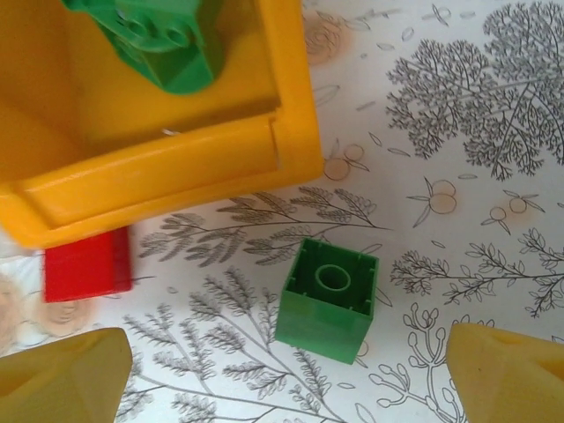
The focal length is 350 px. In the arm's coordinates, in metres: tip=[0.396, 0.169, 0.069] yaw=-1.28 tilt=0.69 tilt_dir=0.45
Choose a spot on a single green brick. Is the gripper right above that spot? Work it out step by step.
Single green brick: at (328, 300)
Spot straight below the gripper: (298, 331)
Gap right in the picture ≈ 0.010 m
Gap up in the picture ≈ 0.010 m
Picture right, in the arm's axes = (cos(yaw), sin(yaw)) = (cos(-1.28), sin(-1.28)) = (0.287, -0.958)
Picture up, in the arm's axes = (-sin(yaw), cos(yaw)) = (0.958, 0.287)
Move = gap right * picture right + gap up * picture up = 0.010 * (0.287, -0.958) + 0.010 * (0.958, 0.287) = (0.012, -0.007) m
New position = tip + move = (0.396, 0.169) + (0.012, -0.007) = (0.408, 0.162) m
Length of the move = sqrt(0.012^2 + (-0.007)^2) = 0.014 m
Lined up (within 0.02 m)? 0.014 < 0.02, so yes
